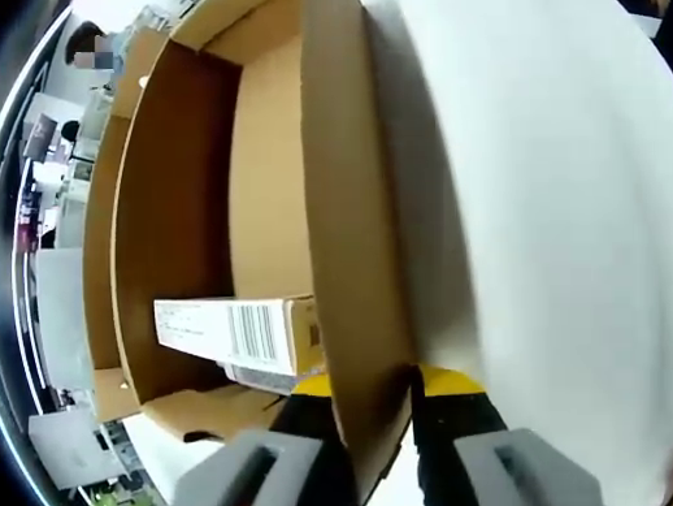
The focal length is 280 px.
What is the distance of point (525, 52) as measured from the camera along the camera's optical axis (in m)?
0.106

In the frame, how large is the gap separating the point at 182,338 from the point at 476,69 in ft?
0.753

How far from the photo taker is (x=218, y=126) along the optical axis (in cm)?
20.7

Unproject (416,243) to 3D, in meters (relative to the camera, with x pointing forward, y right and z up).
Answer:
(0.137, 0.041, 0.005)

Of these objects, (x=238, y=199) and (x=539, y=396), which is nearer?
(x=539, y=396)

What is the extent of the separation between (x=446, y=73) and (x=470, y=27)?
1.97 inches

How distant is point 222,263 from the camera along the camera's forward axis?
0.667 ft

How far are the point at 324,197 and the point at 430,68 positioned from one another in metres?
0.130

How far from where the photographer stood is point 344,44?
0.360 ft

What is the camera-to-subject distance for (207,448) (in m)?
0.234

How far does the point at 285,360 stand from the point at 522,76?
0.192 meters

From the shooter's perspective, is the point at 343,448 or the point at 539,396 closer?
the point at 343,448

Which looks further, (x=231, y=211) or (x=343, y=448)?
(x=231, y=211)

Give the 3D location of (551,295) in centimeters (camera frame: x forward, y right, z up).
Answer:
(10.3, 10.4, -2.2)

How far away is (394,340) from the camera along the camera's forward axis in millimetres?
110

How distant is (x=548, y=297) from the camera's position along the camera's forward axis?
103mm

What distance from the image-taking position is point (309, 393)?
0.289 ft
